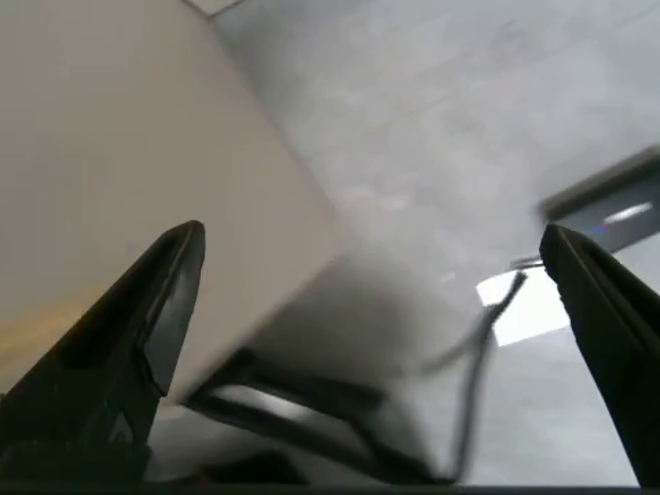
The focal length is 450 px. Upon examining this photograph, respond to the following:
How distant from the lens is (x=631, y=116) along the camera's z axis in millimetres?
644

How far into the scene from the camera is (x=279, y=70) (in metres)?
0.742

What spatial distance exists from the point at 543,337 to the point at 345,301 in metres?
0.334

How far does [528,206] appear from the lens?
0.696 metres

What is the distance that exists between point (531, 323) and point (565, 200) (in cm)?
20.8

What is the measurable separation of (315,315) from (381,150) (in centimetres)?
30.9

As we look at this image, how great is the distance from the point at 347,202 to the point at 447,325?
26.9 cm

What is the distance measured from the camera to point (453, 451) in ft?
2.658

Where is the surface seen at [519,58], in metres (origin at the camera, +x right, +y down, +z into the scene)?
(0.286, -0.286, 0.669)

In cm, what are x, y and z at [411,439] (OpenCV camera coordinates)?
(15.0, 35.1, 81.8)

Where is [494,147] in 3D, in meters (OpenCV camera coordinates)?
(0.256, -0.155, 0.692)

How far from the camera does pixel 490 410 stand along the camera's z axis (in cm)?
77.8

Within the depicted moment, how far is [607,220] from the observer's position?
638 mm

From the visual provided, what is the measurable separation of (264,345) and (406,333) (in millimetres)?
261

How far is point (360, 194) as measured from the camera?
0.751 metres

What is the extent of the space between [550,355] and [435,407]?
217 millimetres

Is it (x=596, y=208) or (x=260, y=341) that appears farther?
(x=260, y=341)

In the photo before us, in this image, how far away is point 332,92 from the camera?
731 millimetres

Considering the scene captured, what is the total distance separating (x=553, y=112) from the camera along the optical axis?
0.667 meters

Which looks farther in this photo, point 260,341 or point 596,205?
point 260,341
